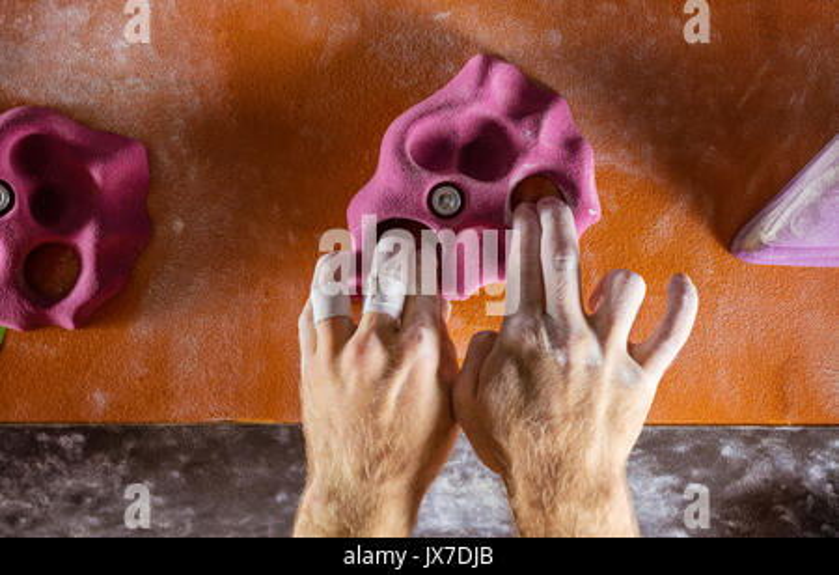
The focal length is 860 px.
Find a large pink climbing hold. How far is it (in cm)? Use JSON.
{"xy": [476, 165], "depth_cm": 49.2}
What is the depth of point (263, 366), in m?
0.517
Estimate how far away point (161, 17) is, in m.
0.515
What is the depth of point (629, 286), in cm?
39.6
